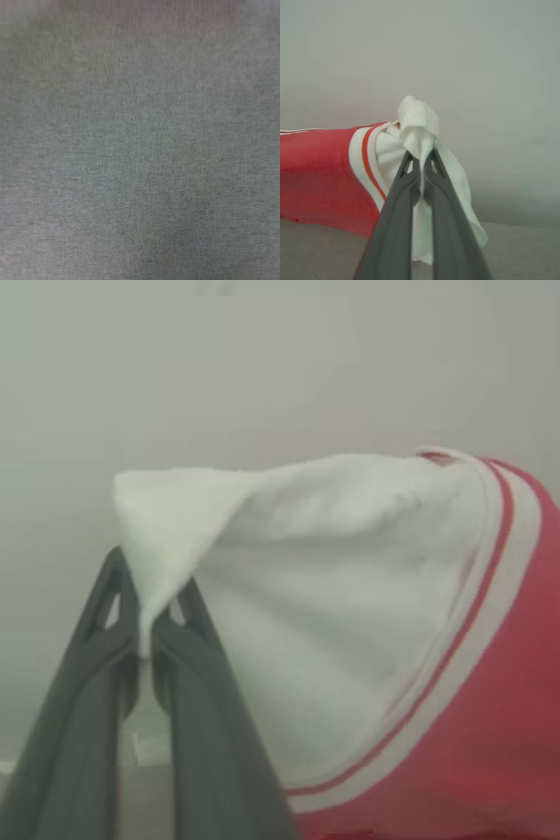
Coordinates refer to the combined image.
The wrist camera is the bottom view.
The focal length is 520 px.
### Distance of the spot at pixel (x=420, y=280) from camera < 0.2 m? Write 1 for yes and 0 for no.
0

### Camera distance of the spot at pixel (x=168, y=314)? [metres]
Seen from the camera, the spot at pixel (x=168, y=314) lies at a depth of 0.282 m.

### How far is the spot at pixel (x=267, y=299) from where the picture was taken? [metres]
Looking through the camera, the spot at pixel (x=267, y=299) is about 0.291 m away.

